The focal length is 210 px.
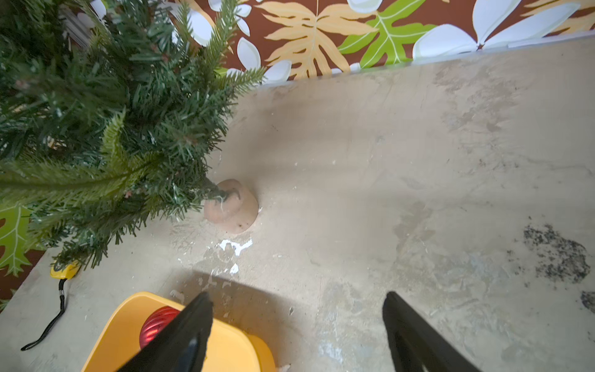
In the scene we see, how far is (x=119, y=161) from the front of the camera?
143 millimetres

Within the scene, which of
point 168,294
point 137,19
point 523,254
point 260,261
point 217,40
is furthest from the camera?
point 168,294

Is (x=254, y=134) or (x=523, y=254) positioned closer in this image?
(x=523, y=254)

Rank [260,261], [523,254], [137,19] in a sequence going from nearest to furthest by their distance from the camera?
1. [137,19]
2. [523,254]
3. [260,261]

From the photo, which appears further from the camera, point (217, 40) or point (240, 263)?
point (240, 263)

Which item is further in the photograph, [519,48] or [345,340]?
[519,48]

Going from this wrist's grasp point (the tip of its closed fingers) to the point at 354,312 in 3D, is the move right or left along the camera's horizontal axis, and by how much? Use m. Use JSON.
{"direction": "right", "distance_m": 0.070}

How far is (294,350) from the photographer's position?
0.829ft

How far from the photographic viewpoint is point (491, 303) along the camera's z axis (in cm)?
21.7

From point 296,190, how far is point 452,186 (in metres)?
0.228

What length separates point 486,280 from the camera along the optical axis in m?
0.226

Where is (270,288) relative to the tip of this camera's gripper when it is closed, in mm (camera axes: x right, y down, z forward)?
(-37, 86, 203)

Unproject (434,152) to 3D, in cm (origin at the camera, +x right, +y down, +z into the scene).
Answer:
(20.9, -4.7, 31.6)

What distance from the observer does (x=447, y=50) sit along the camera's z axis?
0.422m

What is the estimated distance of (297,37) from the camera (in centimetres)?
47.8

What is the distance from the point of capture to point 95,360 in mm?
269

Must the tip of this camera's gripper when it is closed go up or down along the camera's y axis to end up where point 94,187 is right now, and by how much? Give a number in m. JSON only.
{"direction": "up", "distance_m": 0.049}

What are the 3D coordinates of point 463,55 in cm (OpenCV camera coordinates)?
(31.6, -23.0, 39.4)

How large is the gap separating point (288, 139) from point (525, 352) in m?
0.406

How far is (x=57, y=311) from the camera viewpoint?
411 mm

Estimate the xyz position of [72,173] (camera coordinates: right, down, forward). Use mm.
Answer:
(-136, -7, 127)

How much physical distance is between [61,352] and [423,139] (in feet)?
2.295

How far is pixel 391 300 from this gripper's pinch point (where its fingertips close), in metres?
0.041

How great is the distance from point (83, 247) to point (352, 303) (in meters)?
0.276

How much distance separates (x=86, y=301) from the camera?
399 mm

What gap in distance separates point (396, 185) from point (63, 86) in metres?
0.338

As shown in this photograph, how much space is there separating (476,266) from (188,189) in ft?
1.022
